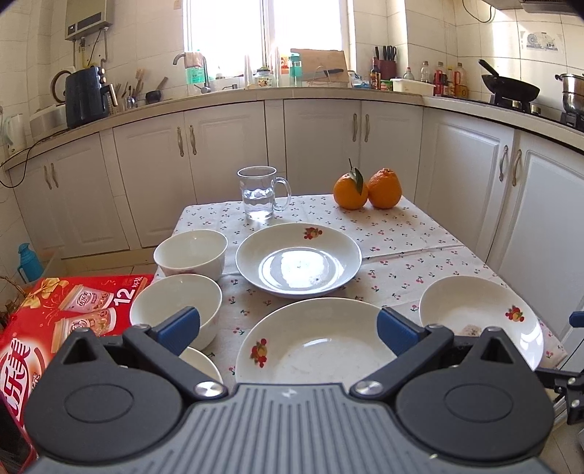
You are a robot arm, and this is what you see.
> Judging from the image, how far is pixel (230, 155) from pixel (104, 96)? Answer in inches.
approximately 31.0 inches
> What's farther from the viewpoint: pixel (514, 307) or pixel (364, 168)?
pixel (364, 168)
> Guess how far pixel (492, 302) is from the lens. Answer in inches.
approximately 11.6 inches
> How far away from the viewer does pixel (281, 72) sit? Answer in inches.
approximately 55.3 inches
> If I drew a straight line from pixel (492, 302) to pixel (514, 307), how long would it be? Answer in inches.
approximately 1.4 inches
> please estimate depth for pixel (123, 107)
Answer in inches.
approximately 46.6 inches
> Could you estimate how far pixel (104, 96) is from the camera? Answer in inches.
approximately 39.4 inches
